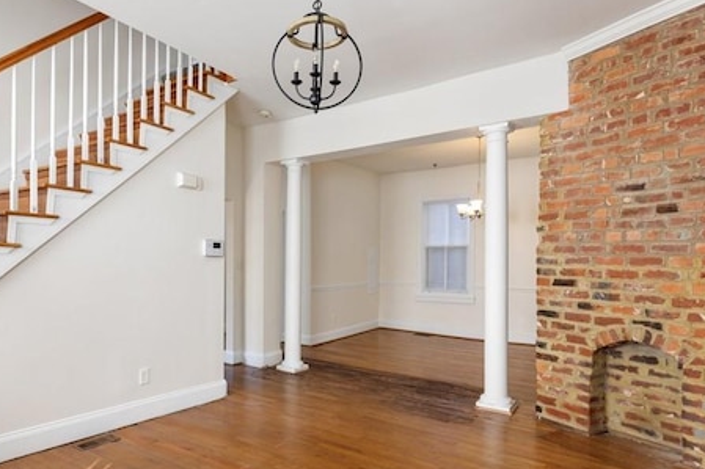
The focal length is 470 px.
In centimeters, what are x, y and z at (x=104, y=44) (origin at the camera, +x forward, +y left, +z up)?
(458, 251, 191)

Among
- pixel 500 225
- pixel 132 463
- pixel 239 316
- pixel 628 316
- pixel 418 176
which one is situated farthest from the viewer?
pixel 418 176

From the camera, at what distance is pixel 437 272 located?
326 inches

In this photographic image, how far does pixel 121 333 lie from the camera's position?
341 centimetres

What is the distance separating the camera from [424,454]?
313 centimetres

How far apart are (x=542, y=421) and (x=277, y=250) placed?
10.9ft

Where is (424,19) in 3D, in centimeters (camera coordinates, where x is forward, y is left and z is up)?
(337, -48, 147)

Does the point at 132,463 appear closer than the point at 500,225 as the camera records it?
Yes

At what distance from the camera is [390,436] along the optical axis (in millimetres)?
3412

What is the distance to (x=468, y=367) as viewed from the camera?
5.67 metres

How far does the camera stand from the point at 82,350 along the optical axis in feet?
10.3

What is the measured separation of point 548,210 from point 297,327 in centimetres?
292

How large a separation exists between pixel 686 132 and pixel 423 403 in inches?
110

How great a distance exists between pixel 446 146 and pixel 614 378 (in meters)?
3.85

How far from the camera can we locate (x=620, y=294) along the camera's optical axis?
3.44m

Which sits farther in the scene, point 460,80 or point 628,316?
point 460,80

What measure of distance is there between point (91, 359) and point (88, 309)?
38 centimetres

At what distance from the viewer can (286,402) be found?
413cm

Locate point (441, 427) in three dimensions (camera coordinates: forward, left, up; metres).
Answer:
(3.65, -0.69, -1.51)

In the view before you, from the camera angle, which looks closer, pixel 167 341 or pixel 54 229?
pixel 54 229

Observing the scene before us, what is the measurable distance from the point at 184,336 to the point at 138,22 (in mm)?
2491

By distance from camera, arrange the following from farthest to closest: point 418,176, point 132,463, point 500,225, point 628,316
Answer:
point 418,176, point 500,225, point 628,316, point 132,463

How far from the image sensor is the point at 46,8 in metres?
4.21
